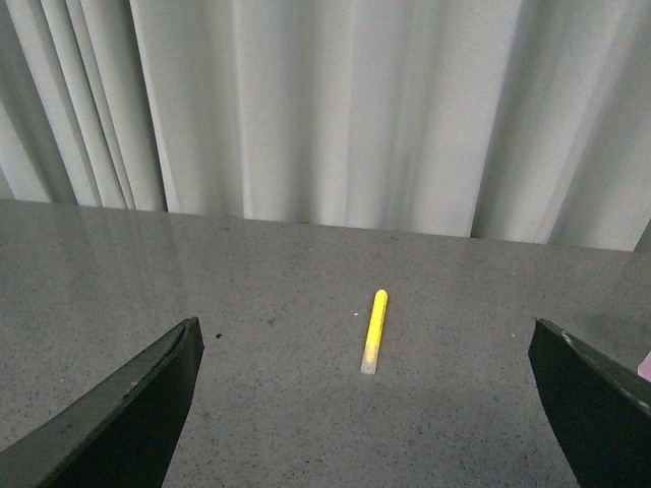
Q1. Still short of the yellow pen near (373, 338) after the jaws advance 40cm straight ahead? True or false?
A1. false

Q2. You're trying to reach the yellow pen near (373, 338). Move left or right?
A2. right

